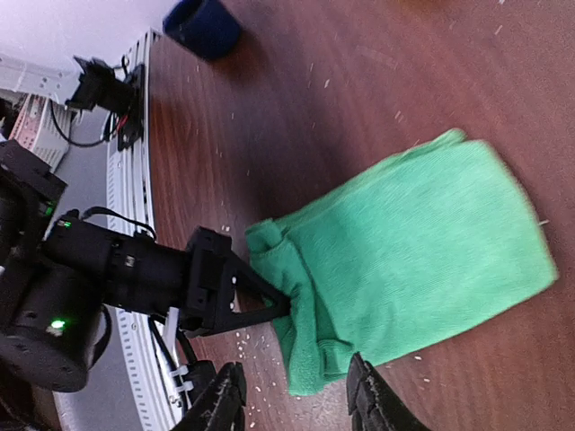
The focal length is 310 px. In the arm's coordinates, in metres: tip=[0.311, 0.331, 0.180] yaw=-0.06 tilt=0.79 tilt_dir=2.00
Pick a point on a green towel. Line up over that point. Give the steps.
Green towel: at (426, 246)
Spot straight below the gripper: (380, 326)
Offset right in the image ≈ 0.040 m
Offset up in the image ≈ 0.061 m
Image right, in the arm's axes = (cos(yaw), sin(yaw)) = (cos(-0.06), sin(-0.06)) = (0.998, -0.060)
Image up, in the arm's axes = (-sin(yaw), cos(yaw)) = (0.060, 0.998)
Move = offset right × image right + offset up × image up = 0.040 × (0.998, -0.060) + 0.061 × (0.060, 0.998) = (0.044, 0.058) m
Goal = tip + move = (0.311, 0.331) + (0.044, 0.058) = (0.355, 0.389) m
Length of the move = √(0.044² + 0.058²) = 0.073 m
Lined up before moving (within 0.02 m)? 0.073 ≥ 0.02, so no
